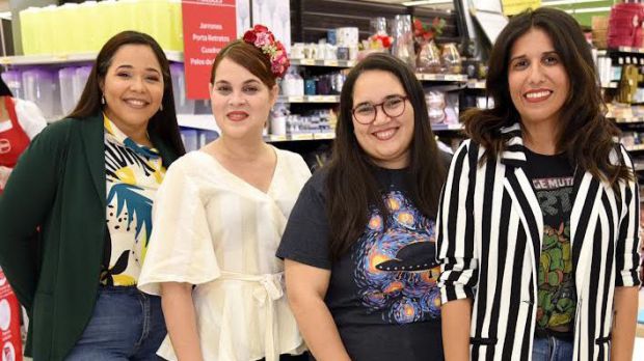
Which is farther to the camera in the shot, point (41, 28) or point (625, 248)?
point (41, 28)

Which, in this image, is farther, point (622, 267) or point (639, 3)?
point (639, 3)

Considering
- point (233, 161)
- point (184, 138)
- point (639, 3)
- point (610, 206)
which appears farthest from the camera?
point (639, 3)

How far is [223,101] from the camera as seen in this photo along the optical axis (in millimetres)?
2154

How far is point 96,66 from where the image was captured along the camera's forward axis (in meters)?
2.43

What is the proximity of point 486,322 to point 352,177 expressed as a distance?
0.56 m

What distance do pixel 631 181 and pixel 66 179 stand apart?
173 centimetres

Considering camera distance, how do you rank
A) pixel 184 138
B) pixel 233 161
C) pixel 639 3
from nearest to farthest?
pixel 233 161 < pixel 184 138 < pixel 639 3

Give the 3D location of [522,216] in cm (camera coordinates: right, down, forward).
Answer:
(53, 9, 179)

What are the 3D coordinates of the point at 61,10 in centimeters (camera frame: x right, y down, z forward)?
(-165, -108, 433)

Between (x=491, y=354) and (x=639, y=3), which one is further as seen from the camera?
(x=639, y=3)

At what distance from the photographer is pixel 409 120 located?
2070 millimetres

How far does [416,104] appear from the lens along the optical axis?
6.86ft

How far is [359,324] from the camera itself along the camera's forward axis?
201cm

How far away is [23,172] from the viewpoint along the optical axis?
222 centimetres

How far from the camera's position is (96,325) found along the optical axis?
224 centimetres

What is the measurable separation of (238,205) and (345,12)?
13.1ft

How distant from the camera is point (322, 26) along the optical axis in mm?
5547

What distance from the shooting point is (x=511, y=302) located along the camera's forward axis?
1.82m

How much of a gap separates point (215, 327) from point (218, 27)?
2593mm

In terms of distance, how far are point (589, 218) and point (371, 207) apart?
598 millimetres

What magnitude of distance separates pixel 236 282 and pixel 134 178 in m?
0.56

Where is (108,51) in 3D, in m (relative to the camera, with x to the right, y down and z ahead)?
(-0.75, -0.46, 2.41)
